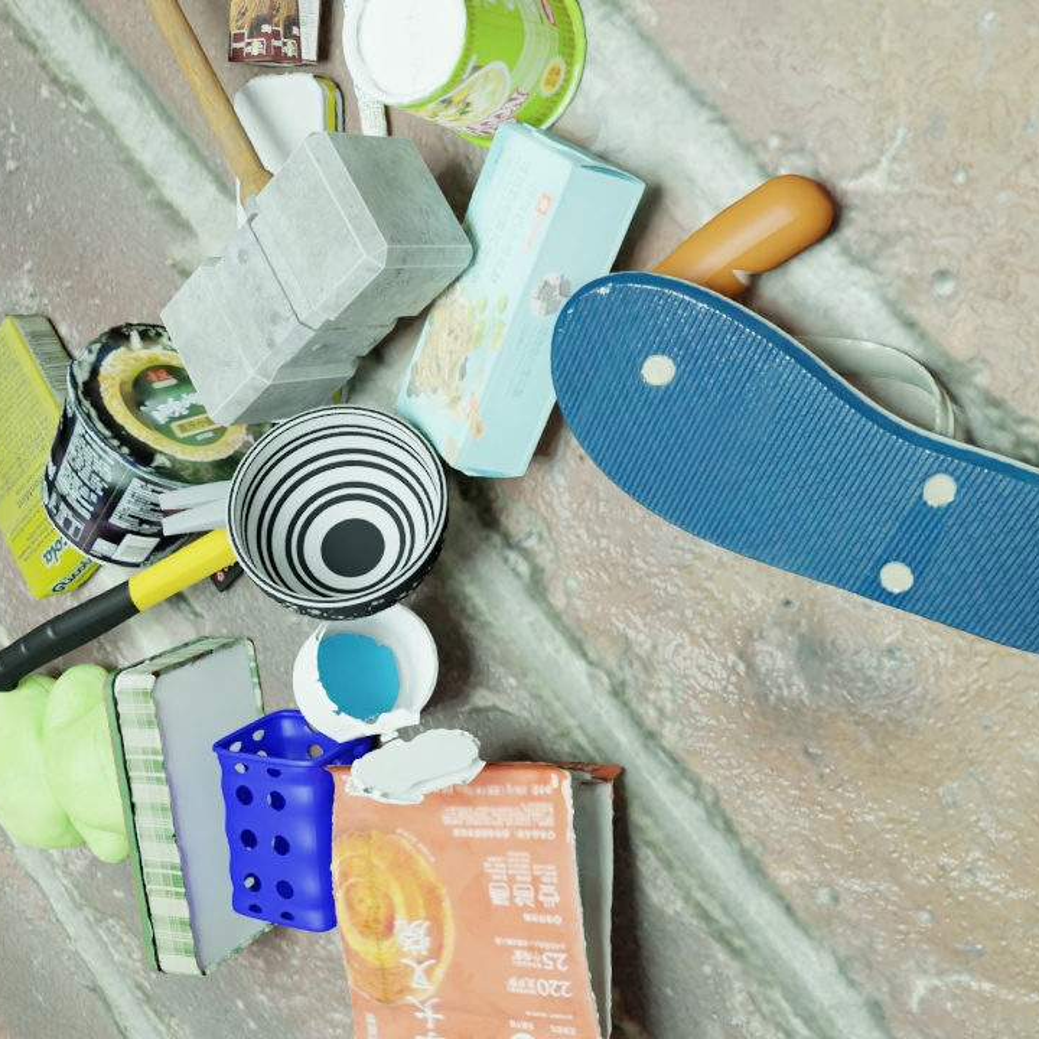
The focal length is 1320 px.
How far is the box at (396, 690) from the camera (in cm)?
75.6
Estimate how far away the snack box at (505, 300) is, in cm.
70.7
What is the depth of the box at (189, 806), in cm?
88.2
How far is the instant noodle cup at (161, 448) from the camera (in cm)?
85.2
